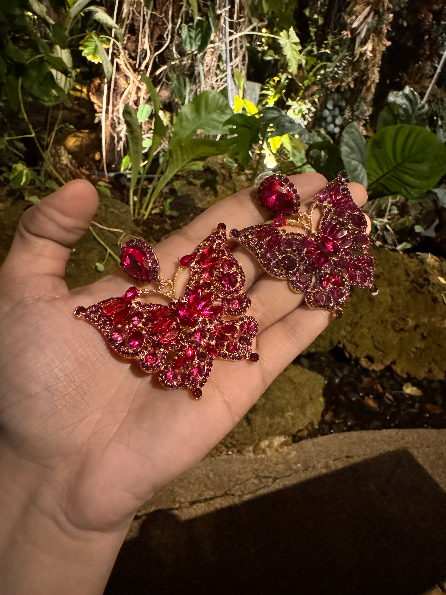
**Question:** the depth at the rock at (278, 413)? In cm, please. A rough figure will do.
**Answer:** 79 cm.

